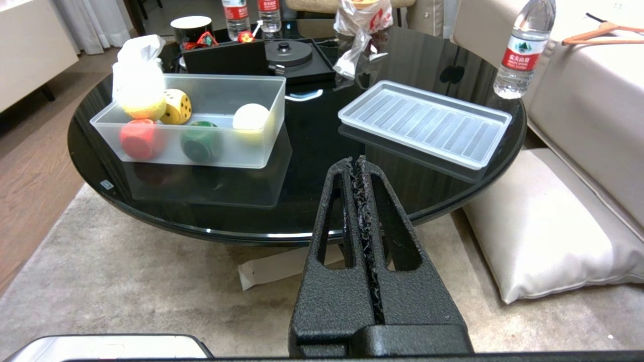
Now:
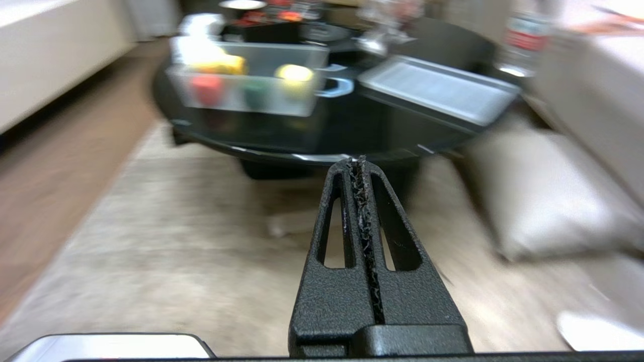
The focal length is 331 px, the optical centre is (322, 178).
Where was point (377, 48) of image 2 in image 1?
[344, 67]
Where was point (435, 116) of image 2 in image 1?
[422, 160]
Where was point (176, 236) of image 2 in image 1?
[125, 296]
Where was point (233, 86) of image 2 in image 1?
[171, 136]
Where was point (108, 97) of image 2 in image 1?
[47, 123]
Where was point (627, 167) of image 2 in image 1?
[622, 188]
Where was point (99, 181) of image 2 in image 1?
[32, 229]
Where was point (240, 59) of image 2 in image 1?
[183, 96]
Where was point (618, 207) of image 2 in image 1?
[618, 235]
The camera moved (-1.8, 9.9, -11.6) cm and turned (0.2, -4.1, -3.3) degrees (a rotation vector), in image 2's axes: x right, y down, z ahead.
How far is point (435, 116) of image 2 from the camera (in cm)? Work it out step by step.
Match in image 1: (422, 160)
Lens distortion: small
Without the rotation = (422, 160) rotated by (-0.2, 4.1, 3.3) degrees = (449, 167)
Shift in y = 167 - 116 = 51 px
Pixels from centre = 167 - 178 = -11 px
Depth = (focal length · move down - pixels from centre · move ahead) / shift = (331 · 9.9 - (-11) · (-11.6)) / 51 = (3276.9 - 127.6) / 51 = 3149.3 / 51 = 61.8 cm
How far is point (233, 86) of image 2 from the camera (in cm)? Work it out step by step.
Match in image 1: (171, 136)
Lens distortion: small
Without the rotation = (171, 136) rotated by (-0.2, 4.1, 3.3) degrees = (201, 131)
Shift in y = 131 - 86 = 45 px
Pixels from centre = 131 - 178 = -47 px
Depth = (focal length · move down - pixels from centre · move ahead) / shift = (331 · 9.9 - (-47) · (-11.6)) / 45 = (3276.9 - 545.2) / 45 = 2731.7 / 45 = 60.7 cm
